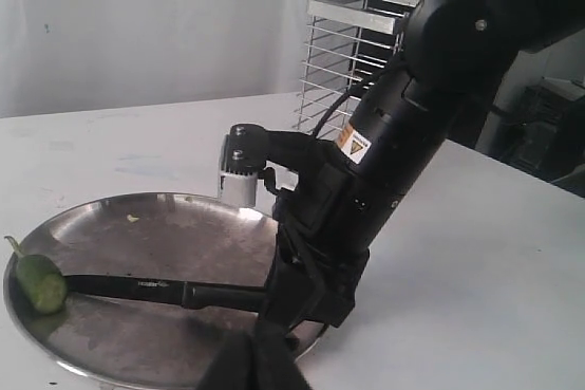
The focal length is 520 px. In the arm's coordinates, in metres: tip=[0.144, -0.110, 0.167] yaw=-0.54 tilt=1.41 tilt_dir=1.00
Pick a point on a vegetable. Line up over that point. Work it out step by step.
Vegetable: at (39, 283)
Spot straight below the gripper: below the picture
Error right in the picture ≈ -0.130 m
Error up in the picture ≈ 0.231 m
Picture right, in the arm's axes = (cos(yaw), sin(yaw)) = (cos(-0.54), sin(-0.54)) = (0.858, -0.514)
Picture up, in the arm's axes = (-sin(yaw), cos(yaw)) = (0.514, 0.858)
Move = error right · picture right + error up · picture up = -0.130 · (0.858, -0.514) + 0.231 · (0.514, 0.858) = (0.007, 0.265) m
New position = tip + move = (0.144, -0.110) + (0.007, 0.265) = (0.151, 0.155) m
Distance to move = √(0.007² + 0.265²) = 0.265 m
Lined up already (within 0.02 m)? 0.265 ≥ 0.02, so no
